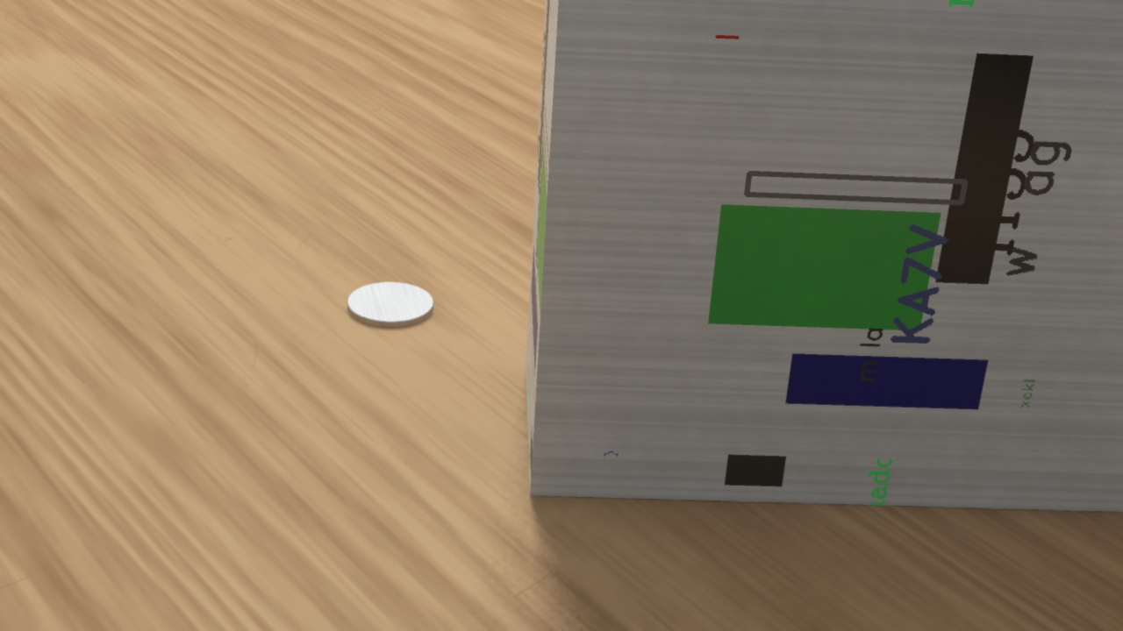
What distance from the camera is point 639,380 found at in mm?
366

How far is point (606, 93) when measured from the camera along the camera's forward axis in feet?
1.10

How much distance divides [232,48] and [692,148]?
0.34 metres

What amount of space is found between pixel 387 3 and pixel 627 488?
0.38 meters

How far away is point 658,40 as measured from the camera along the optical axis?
330 mm

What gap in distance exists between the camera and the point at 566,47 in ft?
1.08

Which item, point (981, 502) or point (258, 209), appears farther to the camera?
point (258, 209)

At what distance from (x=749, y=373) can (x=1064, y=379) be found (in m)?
0.07

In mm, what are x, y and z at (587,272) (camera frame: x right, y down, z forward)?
(5, -9, 353)

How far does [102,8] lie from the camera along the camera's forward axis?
0.68 m

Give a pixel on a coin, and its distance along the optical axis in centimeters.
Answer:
[389,304], 45.6 centimeters

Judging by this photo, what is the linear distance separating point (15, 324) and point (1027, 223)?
10.17 inches

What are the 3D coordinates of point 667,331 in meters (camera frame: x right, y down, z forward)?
(0.023, 0.004, 0.361)

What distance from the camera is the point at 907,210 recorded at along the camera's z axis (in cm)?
34.9

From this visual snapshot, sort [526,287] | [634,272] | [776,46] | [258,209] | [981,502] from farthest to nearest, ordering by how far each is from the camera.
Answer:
[258,209], [526,287], [981,502], [634,272], [776,46]

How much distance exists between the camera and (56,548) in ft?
1.16

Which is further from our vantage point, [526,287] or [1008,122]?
[526,287]

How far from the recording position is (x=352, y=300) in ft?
1.50
